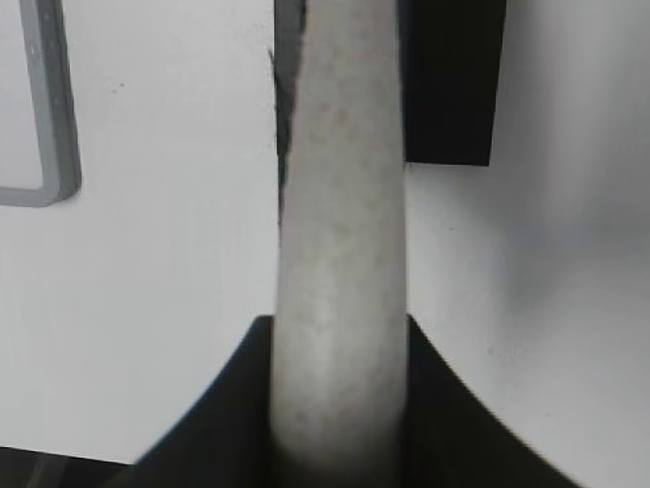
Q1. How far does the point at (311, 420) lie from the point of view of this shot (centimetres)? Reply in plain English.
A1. The distance between the lens and the point at (311, 420) is 8.2 cm.

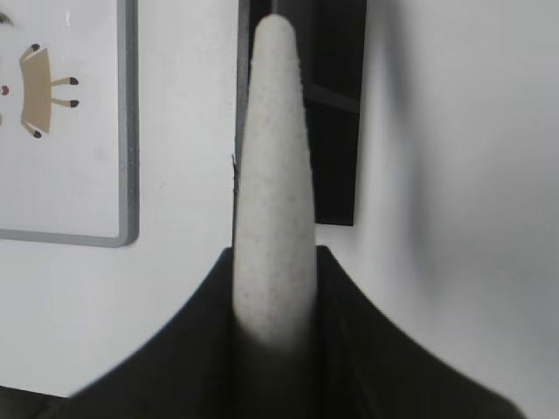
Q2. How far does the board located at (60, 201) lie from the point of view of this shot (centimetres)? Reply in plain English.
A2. The distance between the lens and the board located at (60, 201) is 32.9 cm.

